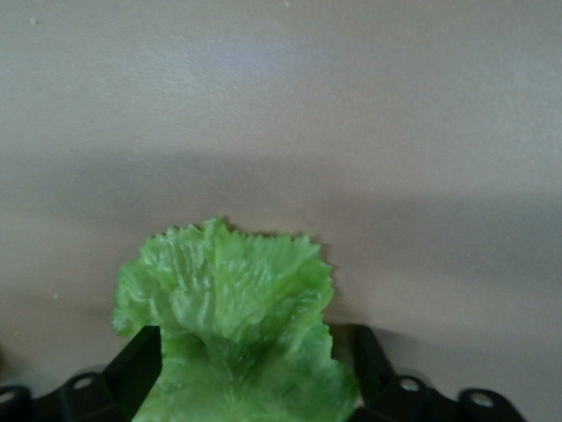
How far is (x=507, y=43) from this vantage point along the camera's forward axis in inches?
4.52

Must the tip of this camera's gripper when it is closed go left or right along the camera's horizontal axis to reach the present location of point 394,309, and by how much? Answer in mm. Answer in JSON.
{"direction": "right", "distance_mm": 57}

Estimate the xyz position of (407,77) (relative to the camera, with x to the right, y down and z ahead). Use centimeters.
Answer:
(4.5, -4.9, 12.3)

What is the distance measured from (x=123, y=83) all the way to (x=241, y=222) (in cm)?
7.9

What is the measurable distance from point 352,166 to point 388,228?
2.8 centimetres

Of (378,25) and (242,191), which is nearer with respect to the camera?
(378,25)

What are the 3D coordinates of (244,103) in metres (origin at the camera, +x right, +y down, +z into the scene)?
(-0.016, -0.044, 0.137)

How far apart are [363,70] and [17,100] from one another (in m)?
0.159

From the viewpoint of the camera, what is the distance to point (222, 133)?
14.1 centimetres

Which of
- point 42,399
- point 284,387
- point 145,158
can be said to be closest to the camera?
point 42,399

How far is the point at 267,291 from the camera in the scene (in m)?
0.130

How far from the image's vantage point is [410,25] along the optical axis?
12.0 centimetres

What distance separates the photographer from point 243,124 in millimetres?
139

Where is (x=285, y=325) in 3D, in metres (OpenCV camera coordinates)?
(0.001, 0.044, 0.132)

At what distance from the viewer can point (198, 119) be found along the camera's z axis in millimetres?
142

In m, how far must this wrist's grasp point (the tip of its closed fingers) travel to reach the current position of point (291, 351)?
0.039

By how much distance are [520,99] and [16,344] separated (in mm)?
267

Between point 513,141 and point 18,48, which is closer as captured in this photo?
point 513,141

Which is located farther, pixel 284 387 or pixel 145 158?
pixel 145 158

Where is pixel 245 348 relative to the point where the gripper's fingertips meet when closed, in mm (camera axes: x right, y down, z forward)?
(-4, -6, -30)

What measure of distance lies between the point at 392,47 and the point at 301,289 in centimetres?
9.7

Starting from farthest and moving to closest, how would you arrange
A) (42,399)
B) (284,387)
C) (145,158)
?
(145,158) > (284,387) > (42,399)

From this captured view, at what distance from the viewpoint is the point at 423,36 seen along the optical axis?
120mm

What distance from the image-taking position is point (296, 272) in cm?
13.1

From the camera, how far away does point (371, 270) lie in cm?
13.8

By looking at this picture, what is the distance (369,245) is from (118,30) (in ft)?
0.454

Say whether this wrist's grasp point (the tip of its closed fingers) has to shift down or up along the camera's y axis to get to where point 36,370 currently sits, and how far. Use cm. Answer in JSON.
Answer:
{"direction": "down", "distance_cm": 2.9}
